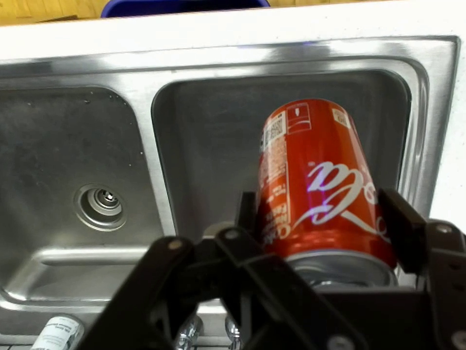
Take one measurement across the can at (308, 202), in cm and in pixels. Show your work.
Physical size: about 4.7 cm
Edge pixels: (258, 217), (373, 184)
Size in the image = sqrt((373 - 258)^2 + (217 - 184)^2) = 120 px
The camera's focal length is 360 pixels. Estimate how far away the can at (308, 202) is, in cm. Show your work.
Depth = focal length * physical size / size in the image = 360 * 4.7 / 120 = 14.1 cm
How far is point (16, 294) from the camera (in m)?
0.727
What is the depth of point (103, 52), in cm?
44.7
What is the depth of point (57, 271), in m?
0.767
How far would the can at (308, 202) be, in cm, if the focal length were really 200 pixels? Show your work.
Depth = focal length * physical size / size in the image = 200 * 4.7 / 120 = 7.8 cm
